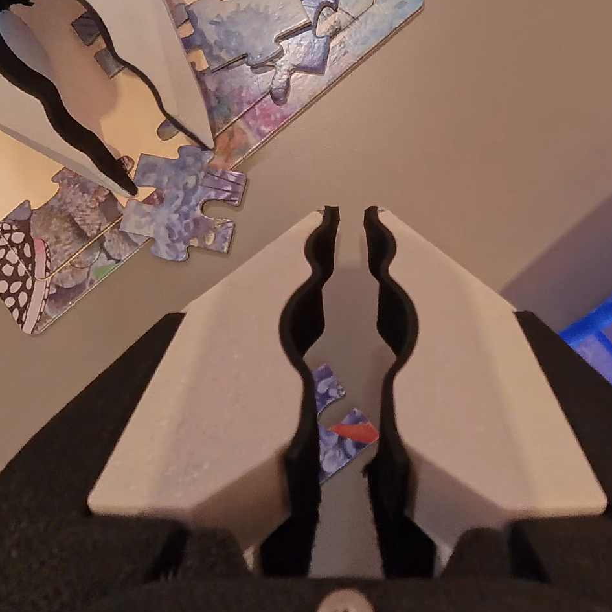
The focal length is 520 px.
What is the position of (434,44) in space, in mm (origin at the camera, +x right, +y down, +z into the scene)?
(54, -110, 204)

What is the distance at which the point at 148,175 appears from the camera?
0.728ft

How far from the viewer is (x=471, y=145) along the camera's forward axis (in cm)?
19.7

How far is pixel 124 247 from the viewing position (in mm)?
221

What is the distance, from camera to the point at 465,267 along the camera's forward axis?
194 mm

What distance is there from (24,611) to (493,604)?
1.87 inches

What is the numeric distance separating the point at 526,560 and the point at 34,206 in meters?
0.231

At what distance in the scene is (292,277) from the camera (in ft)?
0.341

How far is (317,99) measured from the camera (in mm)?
212

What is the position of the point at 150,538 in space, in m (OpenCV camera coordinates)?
(-0.017, 0.026, 0.064)

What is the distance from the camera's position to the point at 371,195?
0.668ft

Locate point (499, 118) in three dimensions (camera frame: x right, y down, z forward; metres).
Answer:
(0.078, -0.076, 0.196)

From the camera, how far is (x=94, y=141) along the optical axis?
0.206m

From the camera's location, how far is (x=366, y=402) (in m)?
0.197
